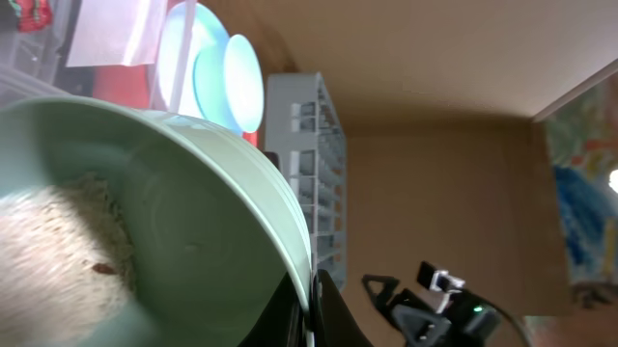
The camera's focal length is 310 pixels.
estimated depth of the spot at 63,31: 19.6 cm
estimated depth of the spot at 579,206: 186.7 cm
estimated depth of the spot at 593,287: 181.0 cm
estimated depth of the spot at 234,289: 13.0 cm
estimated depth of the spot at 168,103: 30.9 cm
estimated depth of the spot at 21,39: 18.6 cm
